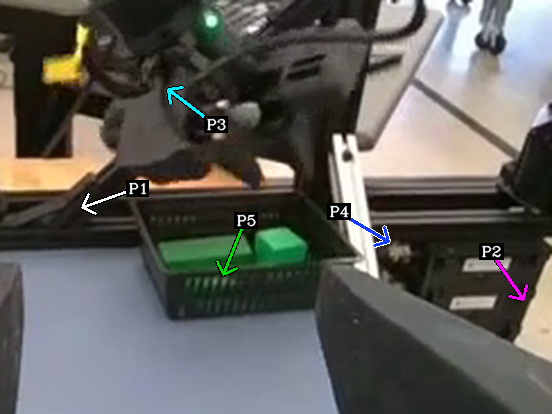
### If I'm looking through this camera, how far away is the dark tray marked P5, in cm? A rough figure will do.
53 cm

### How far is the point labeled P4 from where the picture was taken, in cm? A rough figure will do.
70 cm

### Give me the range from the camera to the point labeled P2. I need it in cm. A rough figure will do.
76 cm

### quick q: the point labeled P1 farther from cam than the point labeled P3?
yes

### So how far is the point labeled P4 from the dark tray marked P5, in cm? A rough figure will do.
21 cm

